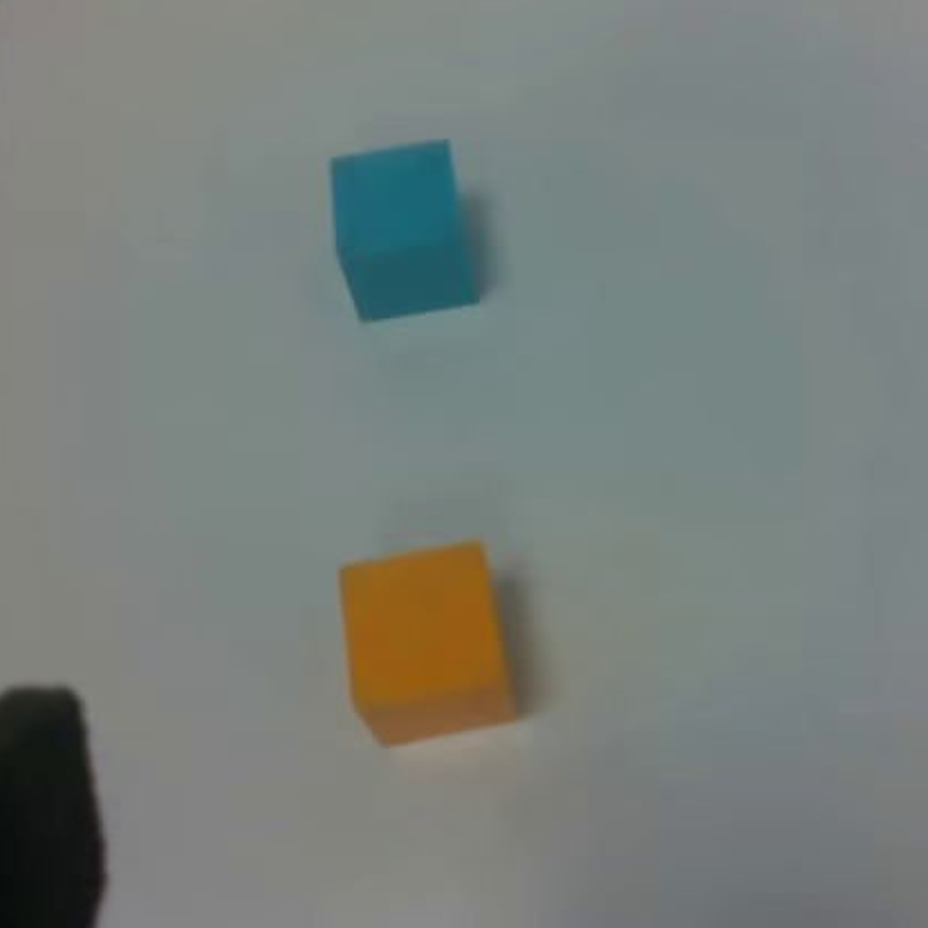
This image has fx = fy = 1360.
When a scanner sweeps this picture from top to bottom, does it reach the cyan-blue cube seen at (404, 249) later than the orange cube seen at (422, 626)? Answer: No.
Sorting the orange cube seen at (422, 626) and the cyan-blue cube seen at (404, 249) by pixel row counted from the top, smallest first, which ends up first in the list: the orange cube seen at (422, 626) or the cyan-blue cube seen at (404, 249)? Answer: The cyan-blue cube.
